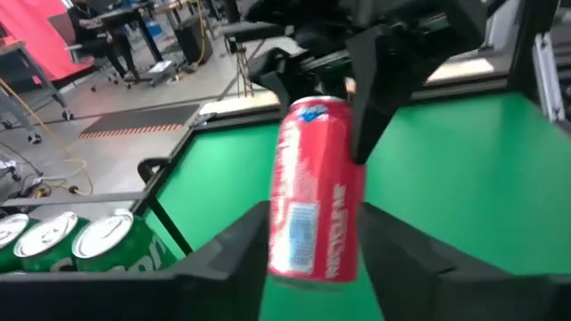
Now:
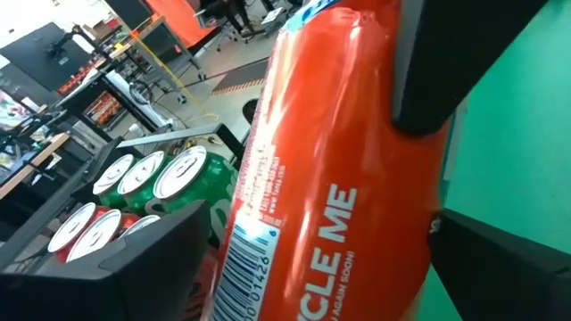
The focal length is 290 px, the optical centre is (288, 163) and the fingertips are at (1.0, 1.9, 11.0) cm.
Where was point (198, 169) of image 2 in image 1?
[126, 230]
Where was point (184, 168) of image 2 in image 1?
[108, 229]
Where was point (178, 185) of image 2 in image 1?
[104, 245]
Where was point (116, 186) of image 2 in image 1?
[11, 248]
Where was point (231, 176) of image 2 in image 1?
[153, 235]
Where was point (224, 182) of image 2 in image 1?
[147, 241]
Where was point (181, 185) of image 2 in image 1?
[108, 244]
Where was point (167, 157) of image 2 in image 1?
[79, 218]
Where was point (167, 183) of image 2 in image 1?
[87, 243]
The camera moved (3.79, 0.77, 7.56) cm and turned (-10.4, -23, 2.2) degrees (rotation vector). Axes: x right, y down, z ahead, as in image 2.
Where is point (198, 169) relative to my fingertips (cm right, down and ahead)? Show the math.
In image 1: (126, 230)
Lens distortion: small
Corrected for the turn = (126, 230) rotated by (10.4, 23, -2.2) degrees = (260, 174)
Shift in x = 260 - 198 = 62 px
Pixels from centre = 260 - 288 = -28 px
Depth = (focal length * move right - pixels from centre * move ahead) / shift = (290 * 3.79 - (-28) * 7.56) / 62 = (1099.1 - (-211.68)) / 62 = 1310.78 / 62 = 21.1 cm
Right of the camera = (x - centre x) * depth / focal length = (198 - 288) * 21.1 / 290 = -6.5 cm
Down from the camera = (y - centre y) * depth / focal length = (169 - 163) * 21.1 / 290 = 0.4 cm
Offset = (right, down, depth) - fingertips = (-6.5, 0.4, 21.1) - (1.0, 1.9, 11.0) = (-7.5, -1.5, 10.1) cm
Between the fingers? no
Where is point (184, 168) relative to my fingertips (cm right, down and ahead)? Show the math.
In image 1: (108, 229)
Lens distortion: small
Corrected for the turn = (108, 229) rotated by (10.4, 23, -2.2) degrees = (247, 173)
Shift in x = 247 - 184 = 63 px
Pixels from centre = 247 - 288 = -41 px
Depth = (focal length * move right - pixels from centre * move ahead) / shift = (290 * 3.79 - (-41) * 7.56) / 63 = (1099.1 - (-309.96)) / 63 = 1409.06 / 63 = 22.4 cm
Right of the camera = (x - centre x) * depth / focal length = (184 - 288) * 22.4 / 290 = -8.0 cm
Down from the camera = (y - centre y) * depth / focal length = (168 - 163) * 22.4 / 290 = 0.4 cm
Offset = (right, down, depth) - fingertips = (-8.0, 0.4, 22.4) - (1.0, 1.9, 11.0) = (-9.0, -1.5, 11.4) cm
Between the fingers? no
